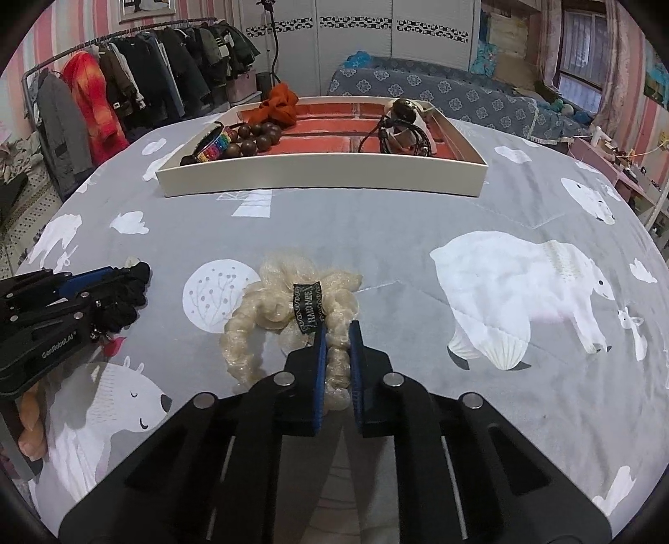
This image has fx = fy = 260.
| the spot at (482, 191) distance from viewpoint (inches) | 9 |
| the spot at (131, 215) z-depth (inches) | 9 |
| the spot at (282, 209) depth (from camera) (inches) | 8 |
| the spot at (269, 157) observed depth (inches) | 8 |
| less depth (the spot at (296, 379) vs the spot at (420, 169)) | spot at (296, 379) |
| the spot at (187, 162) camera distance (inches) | 9 |
